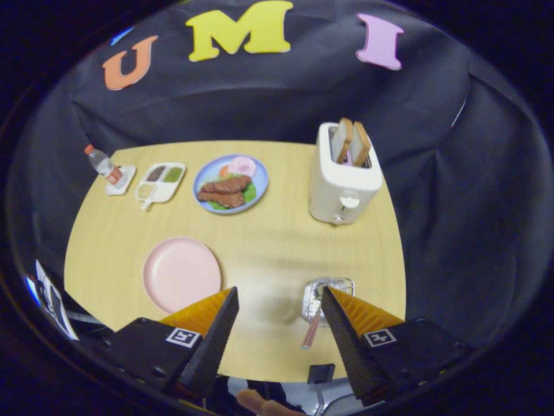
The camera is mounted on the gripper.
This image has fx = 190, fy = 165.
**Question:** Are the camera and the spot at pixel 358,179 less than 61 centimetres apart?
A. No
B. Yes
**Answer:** B. Yes

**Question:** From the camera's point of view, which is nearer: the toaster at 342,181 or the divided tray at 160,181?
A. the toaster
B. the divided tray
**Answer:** A. the toaster

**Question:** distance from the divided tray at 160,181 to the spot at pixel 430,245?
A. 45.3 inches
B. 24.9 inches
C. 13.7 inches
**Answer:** A. 45.3 inches

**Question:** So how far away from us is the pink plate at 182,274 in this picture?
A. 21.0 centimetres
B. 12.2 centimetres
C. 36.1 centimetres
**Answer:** C. 36.1 centimetres

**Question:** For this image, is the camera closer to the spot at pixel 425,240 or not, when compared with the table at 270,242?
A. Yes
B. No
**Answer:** B. No

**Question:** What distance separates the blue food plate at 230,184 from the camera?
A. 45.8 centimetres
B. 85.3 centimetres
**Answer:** A. 45.8 centimetres

